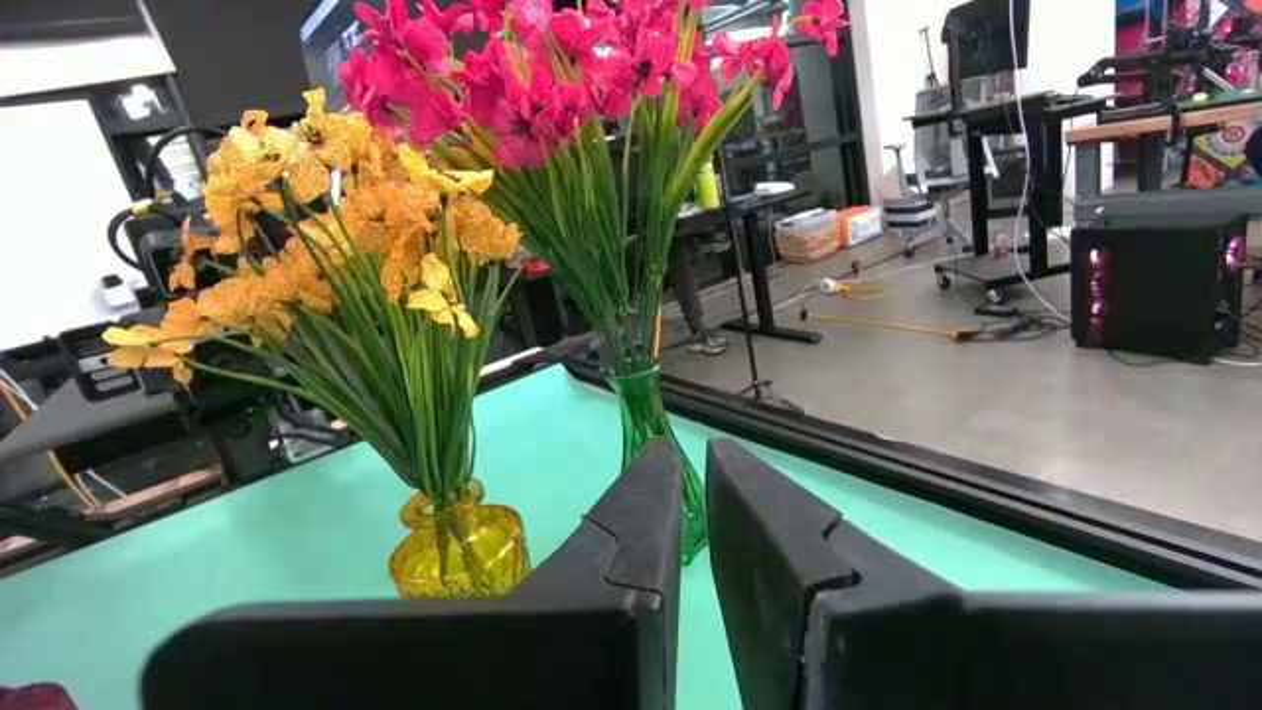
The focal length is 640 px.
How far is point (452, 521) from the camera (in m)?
0.330
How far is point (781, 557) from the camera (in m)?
0.067
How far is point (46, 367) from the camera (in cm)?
264.1
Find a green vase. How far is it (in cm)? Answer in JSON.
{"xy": [637, 387], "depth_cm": 39.2}
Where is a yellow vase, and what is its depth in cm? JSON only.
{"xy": [462, 559], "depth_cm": 32.6}
